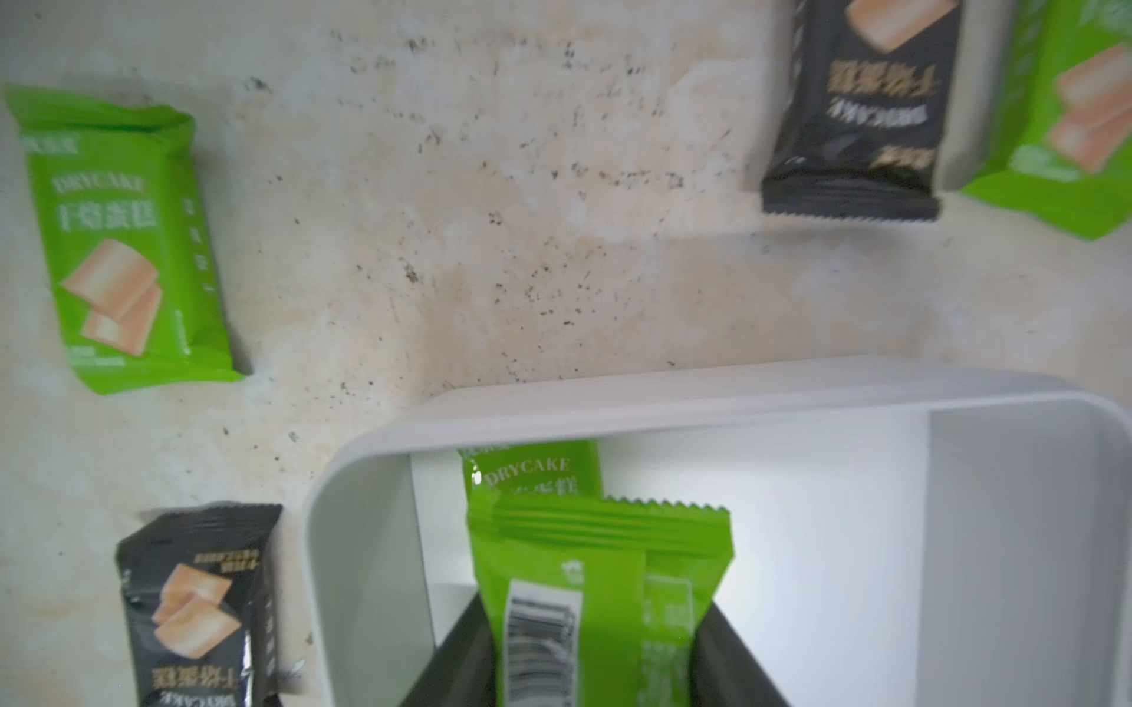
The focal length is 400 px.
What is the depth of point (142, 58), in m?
0.111
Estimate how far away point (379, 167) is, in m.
0.110
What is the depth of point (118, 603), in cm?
13.9
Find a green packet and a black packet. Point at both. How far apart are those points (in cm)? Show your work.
Green packet: at (599, 575), depth ≈ 6.8 cm
Black packet: at (874, 50), depth ≈ 9.4 cm
Offset in the image plane ≈ 12.4 cm
Depth offset = 9.4 − 6.8 = 2.6 cm
Total distance = √(offset in the image plane² + depth offset²) = √(12.4² + 2.6²) = 12.7 cm
